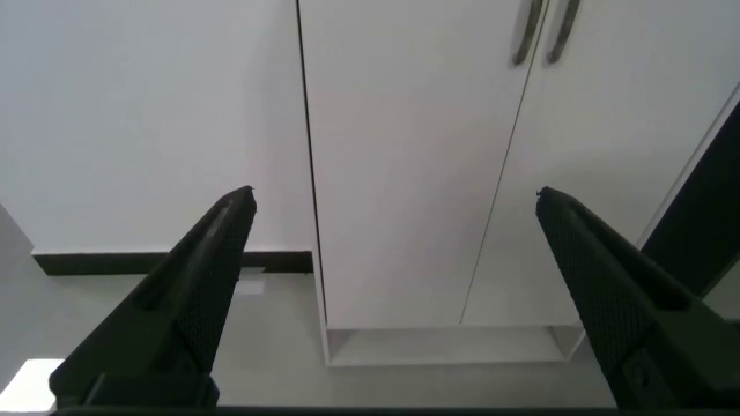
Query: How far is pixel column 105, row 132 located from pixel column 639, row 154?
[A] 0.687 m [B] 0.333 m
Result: [A] 0.687 m
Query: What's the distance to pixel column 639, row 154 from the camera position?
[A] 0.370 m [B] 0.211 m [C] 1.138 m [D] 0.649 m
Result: [A] 0.370 m
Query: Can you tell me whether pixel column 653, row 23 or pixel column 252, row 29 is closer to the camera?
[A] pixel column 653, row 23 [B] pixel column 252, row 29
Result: [A] pixel column 653, row 23
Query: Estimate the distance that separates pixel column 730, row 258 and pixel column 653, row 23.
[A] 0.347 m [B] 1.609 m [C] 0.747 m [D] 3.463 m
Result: [A] 0.347 m
